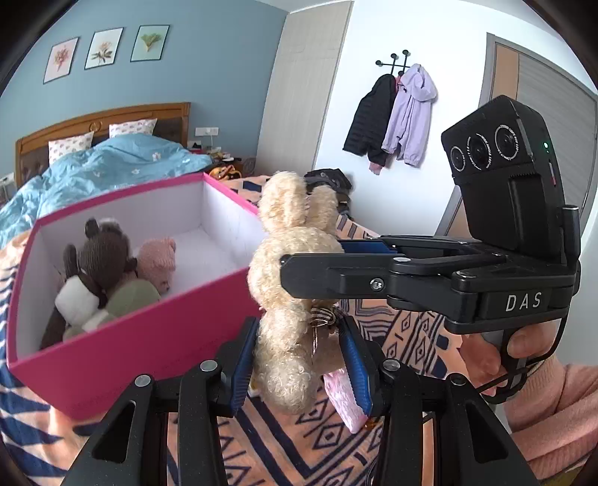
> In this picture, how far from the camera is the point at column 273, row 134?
210.8 cm
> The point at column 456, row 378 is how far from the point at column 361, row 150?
171.7 cm
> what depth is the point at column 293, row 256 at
9.5 cm
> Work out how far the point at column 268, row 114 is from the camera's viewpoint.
206.9 cm
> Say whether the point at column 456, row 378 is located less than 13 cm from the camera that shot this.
yep
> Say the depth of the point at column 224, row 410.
6.4 cm
